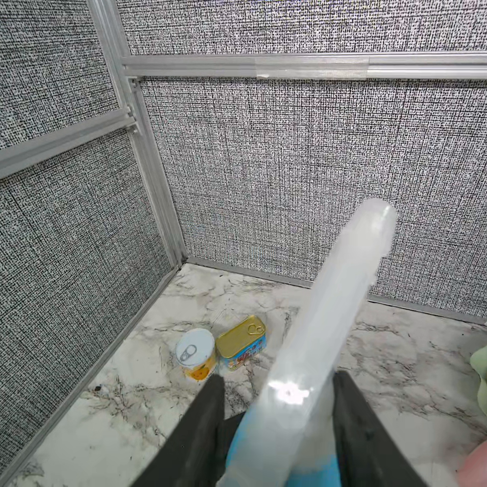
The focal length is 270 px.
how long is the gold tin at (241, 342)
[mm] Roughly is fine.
100 millimeters.
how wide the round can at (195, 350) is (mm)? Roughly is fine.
Around 74 millimeters across.
